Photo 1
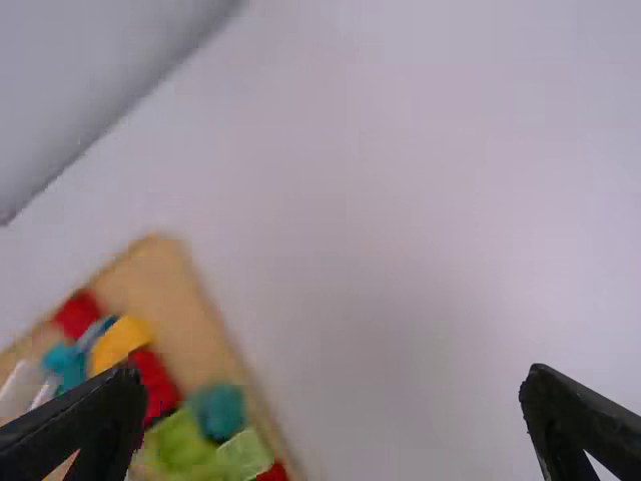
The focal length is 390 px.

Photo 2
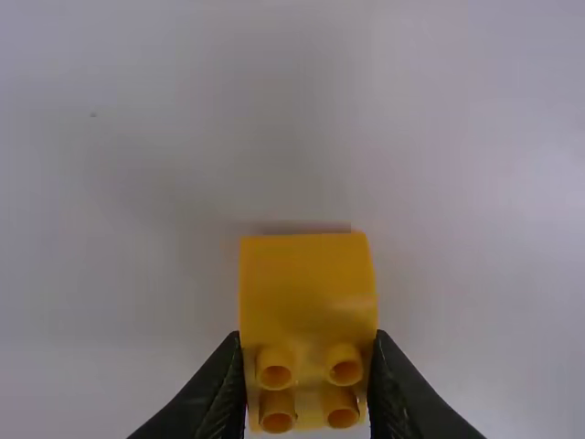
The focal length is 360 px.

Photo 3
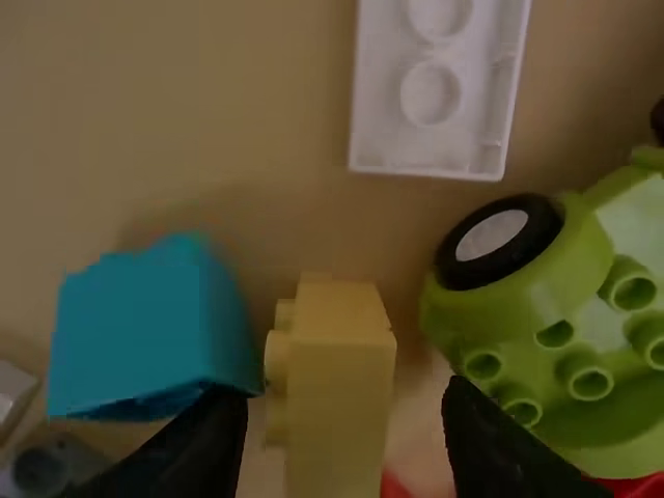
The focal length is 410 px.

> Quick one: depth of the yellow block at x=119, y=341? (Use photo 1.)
13.4in
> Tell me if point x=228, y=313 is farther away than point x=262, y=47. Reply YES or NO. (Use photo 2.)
YES
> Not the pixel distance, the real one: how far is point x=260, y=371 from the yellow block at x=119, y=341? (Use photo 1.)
5.2in
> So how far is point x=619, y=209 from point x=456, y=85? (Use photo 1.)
5.4in
